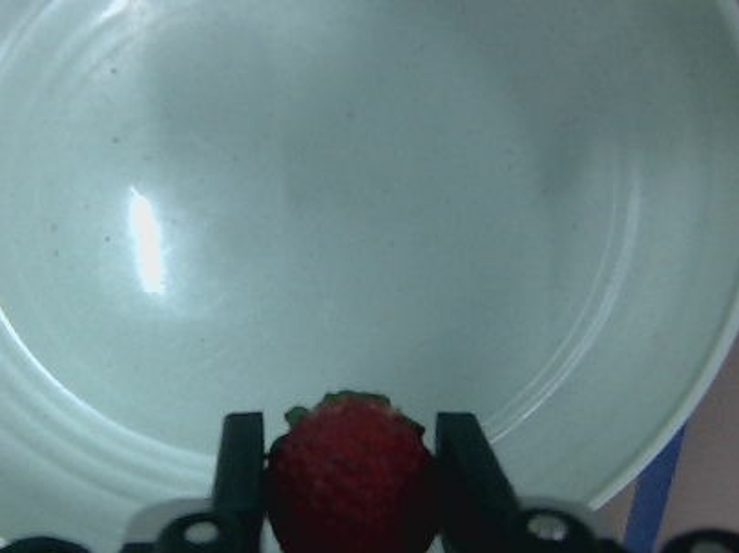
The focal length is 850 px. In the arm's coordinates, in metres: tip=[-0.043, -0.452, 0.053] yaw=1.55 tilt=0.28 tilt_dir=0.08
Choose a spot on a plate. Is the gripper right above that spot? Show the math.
Plate: at (177, 126)
Where the gripper would land: (353, 466)
Offset right in the picture ≈ -0.034 m
Offset up in the picture ≈ 0.051 m
Picture right, in the arm's axes = (cos(yaw), sin(yaw)) = (cos(1.55), sin(1.55)) = (0.021, 1.000)
Picture up, in the arm's axes = (-sin(yaw), cos(yaw)) = (-1.000, 0.021)
Move = offset right × picture right + offset up × picture up = -0.034 × (0.021, 1.000) + 0.051 × (-1.000, 0.021) = (-0.052, -0.033) m
New position = tip + move = (-0.043, -0.452) + (-0.052, -0.033) = (-0.095, -0.485) m
Distance to move = √((-0.052)² + (-0.033)²) = 0.062 m
Lined up (within 0.02 m)? 0.062 ≥ 0.02, so no
